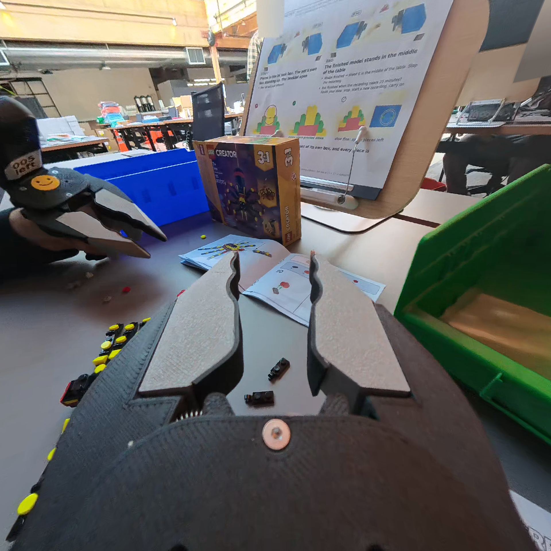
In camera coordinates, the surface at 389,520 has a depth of 3.9 centimetres.
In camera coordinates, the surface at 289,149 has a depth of 28.7 centimetres.
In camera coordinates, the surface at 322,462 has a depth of 4.6 centimetres.
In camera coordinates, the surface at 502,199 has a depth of 20.3 centimetres.
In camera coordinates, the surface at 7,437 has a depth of 17.0 centimetres.
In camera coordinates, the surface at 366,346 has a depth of 7.5 centimetres.
